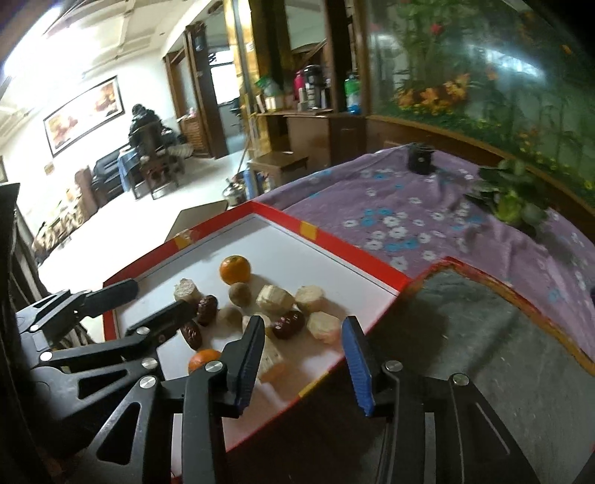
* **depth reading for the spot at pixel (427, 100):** 89.0 cm
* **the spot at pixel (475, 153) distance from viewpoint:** 83.1 cm
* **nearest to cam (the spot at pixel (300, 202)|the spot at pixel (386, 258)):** the spot at pixel (386, 258)
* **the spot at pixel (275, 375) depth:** 14.9 cm
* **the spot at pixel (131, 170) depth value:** 248.0 cm
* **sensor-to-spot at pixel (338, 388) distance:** 15.5 cm
